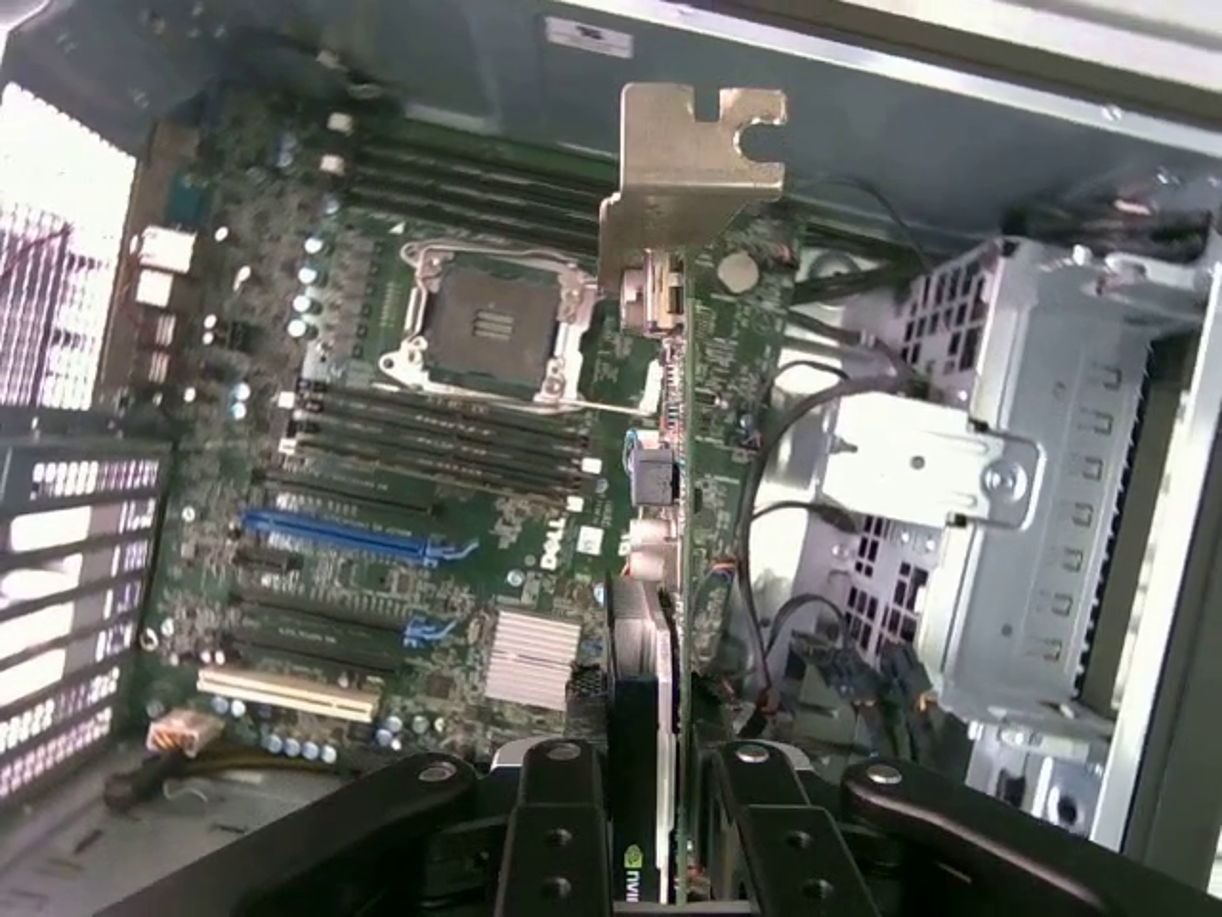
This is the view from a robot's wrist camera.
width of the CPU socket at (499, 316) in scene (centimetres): 8.7
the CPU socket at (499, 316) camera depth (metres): 0.372
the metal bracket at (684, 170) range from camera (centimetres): 10.9
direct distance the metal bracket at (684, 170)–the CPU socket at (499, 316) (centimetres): 27.3
